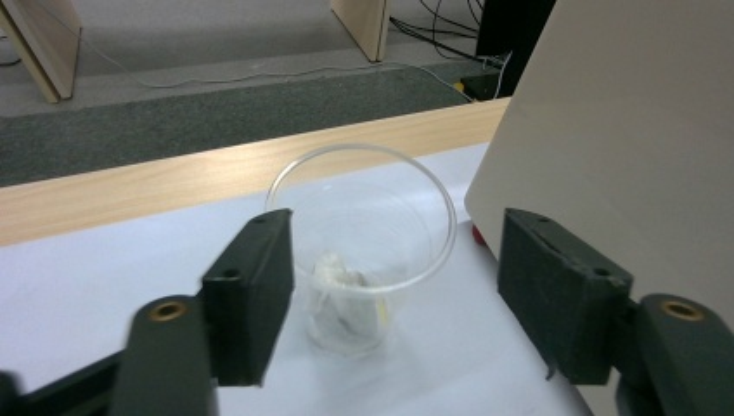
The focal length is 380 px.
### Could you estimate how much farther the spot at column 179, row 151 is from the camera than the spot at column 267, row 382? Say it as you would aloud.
forty inches

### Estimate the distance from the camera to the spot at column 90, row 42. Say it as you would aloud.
sixty-one inches

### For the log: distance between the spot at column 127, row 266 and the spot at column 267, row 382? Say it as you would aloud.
four inches

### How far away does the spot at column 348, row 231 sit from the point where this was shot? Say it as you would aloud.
seven inches

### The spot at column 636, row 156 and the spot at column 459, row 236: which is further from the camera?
the spot at column 459, row 236

